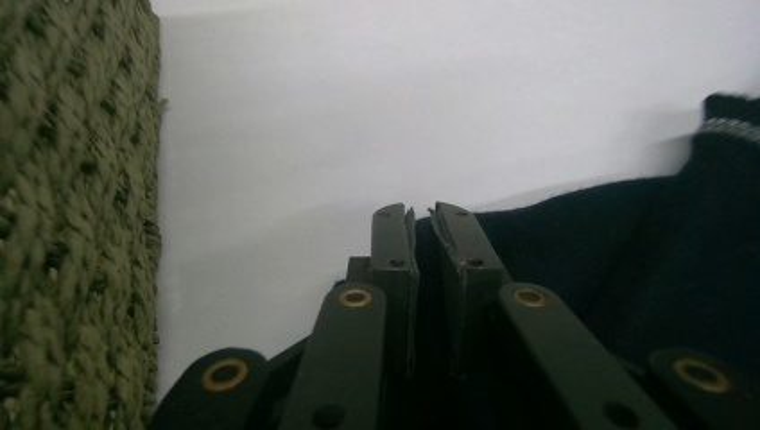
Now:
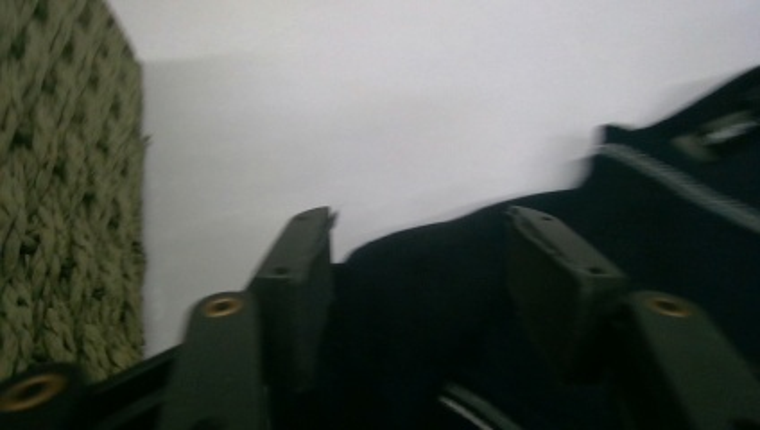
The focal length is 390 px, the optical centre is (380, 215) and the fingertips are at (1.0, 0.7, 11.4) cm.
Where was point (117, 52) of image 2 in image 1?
[129, 3]
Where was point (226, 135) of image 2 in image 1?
[251, 100]
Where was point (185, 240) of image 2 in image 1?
[205, 221]
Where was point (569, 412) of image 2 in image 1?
out of view
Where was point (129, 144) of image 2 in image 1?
[142, 107]
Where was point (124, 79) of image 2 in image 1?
[137, 34]
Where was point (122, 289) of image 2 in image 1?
[131, 279]
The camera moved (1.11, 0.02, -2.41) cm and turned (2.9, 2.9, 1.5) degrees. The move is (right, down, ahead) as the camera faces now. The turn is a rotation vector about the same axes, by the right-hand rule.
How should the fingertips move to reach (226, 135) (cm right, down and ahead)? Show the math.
Match in image 1: (251, 100)
Lens distortion: small
Corrected for the turn = (251, 100) rotated by (-2.9, -2.9, -1.5) degrees = (228, 123)
Disparity in y = 123 − 135 = -12 px
Pixels from centre = 123 − 215 = -92 px
Depth = (focal length × move down − pixels from centre × move ahead) ÷ disparity = (390 × 0.02 − (-92) × (-2.41)) ÷ (-12) = (7.8 − 221.72) ÷ (-12) = -213.92 ÷ (-12) = 17.8 cm
Right of the camera = (x − centre x) × depth ÷ focal length = (226 − 380) × 17.8 ÷ 390 = -7.0 cm
Down from the camera = (y − centre y) × depth ÷ focal length = (135 − 215) × 17.8 ÷ 390 = -3.7 cm
Offset = (right, down, depth) − fingertips = (-7.0, -3.7, 17.8) − (1.0, 0.7, 11.4) = (-8.0, -4.4, 6.4) cm
Would the fingertips close on that exact spot? no
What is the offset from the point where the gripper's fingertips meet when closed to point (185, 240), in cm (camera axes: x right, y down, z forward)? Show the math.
Match in image 1: (205, 221)
Lens distortion: small
Corrected for the turn = (205, 221) rotated by (-2.9, -2.9, -1.5) degrees = (181, 246)
Disparity in y = 246 − 240 = 6 px, too small to triangulate
Estimated depth ≈ 15.0 cm
Right of the camera = (x − centre x) × depth ÷ focal length = (185 − 380) × 15.0 ÷ 390 = -7.5 cm
Down from the camera = (y − centre y) × depth ÷ focal length = (240 − 215) × 15.0 ÷ 390 = 1.0 cm
Offset = (right, down, depth) − fingertips = (-7.5, 1.0, 15.0) − (1.0, 0.7, 11.4) = (-8.5, 0.3, 3.6) cm
Would the fingertips close on that exact spot? no
